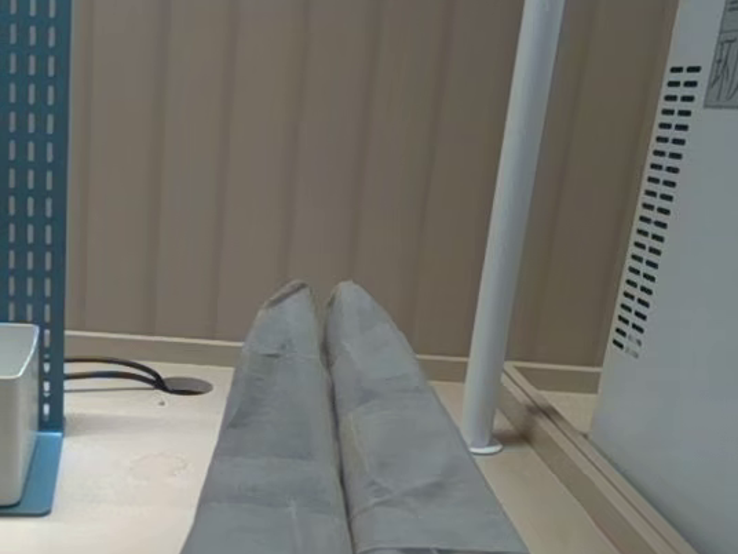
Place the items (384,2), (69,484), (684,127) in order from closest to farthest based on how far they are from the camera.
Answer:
(69,484)
(684,127)
(384,2)

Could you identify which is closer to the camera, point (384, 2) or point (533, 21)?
point (533, 21)

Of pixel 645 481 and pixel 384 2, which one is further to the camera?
pixel 384 2

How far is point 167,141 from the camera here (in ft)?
3.15

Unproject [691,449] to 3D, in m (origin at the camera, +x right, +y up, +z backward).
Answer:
(0.234, -0.128, -0.694)

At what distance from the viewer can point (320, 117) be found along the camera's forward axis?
985 millimetres

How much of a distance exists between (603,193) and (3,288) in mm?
658

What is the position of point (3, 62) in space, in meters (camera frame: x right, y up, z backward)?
(-0.282, 0.166, -0.682)

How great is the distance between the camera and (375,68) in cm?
98.3

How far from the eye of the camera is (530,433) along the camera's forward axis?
2.944ft

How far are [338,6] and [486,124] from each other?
202mm

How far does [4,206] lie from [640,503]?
0.56 m

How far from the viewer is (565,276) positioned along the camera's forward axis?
106.7 cm

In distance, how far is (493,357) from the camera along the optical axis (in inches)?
33.27

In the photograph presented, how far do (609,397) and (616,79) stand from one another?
14.82 inches

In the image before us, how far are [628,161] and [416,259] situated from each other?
25.1cm

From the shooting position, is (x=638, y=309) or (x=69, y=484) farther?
(x=638, y=309)

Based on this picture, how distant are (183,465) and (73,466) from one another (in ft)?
0.30

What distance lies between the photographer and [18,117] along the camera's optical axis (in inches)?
27.27

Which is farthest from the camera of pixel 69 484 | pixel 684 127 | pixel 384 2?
pixel 384 2

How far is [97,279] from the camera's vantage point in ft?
3.23

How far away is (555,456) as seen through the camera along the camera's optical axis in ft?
2.78

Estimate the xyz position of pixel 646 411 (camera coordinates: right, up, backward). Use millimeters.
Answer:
(222, -110, -766)
